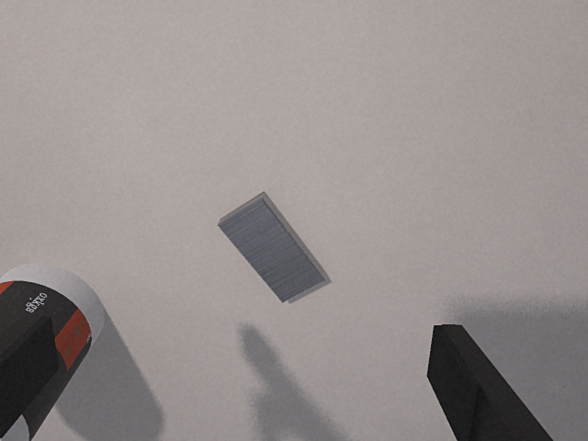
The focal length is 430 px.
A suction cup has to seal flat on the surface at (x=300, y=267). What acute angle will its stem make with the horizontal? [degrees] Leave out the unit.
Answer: 90
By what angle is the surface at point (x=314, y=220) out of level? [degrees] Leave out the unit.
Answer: 0
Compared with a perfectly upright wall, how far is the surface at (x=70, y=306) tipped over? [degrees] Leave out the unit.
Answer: 1
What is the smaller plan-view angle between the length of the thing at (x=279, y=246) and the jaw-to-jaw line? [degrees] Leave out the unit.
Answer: 54
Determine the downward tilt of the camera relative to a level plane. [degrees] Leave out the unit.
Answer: 63
